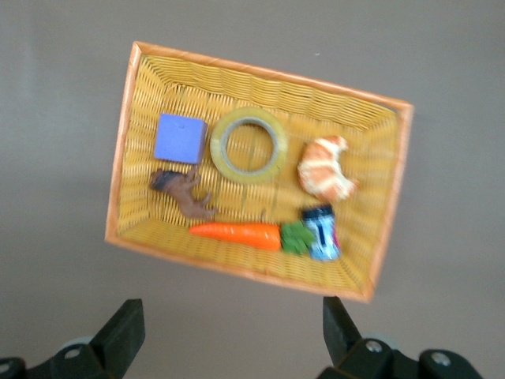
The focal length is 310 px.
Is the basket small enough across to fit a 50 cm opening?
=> yes
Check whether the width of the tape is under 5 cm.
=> no
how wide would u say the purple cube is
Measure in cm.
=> 6.6 cm
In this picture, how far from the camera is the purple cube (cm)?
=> 42.4 cm
